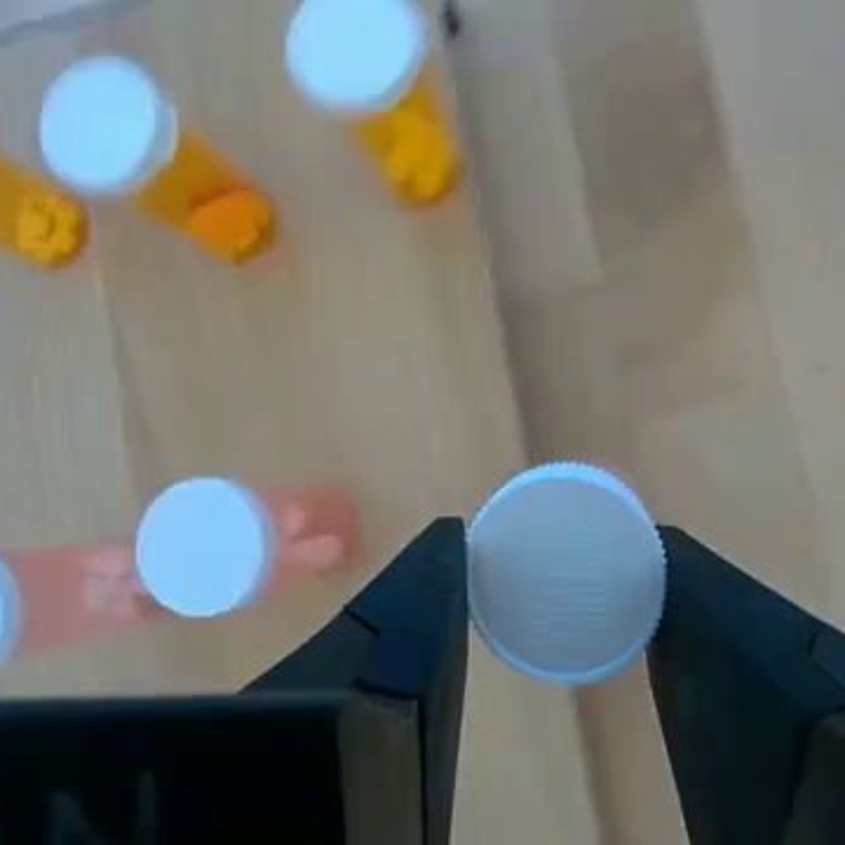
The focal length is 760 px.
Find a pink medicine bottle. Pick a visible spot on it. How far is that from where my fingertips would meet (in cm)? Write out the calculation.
Where the fingertips would meet: at (569, 560), depth ≈ 11.0 cm
Pink medicine bottle: at (562, 571), depth ≈ 10.0 cm
Ahead = object depth − fingertip depth = 10.0 − 11.0 = -1.0 cm
Right of the fingertips ≈ -0.2 cm
Down from the fingertips ≈ 0.0 cm
Total distance = √(ahead² + right² + down²) = √((-1.0)² + (-0.2)² + 0.0²) = 1.0 cm
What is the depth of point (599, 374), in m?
0.252
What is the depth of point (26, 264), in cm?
22.5
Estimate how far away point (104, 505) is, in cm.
21.5
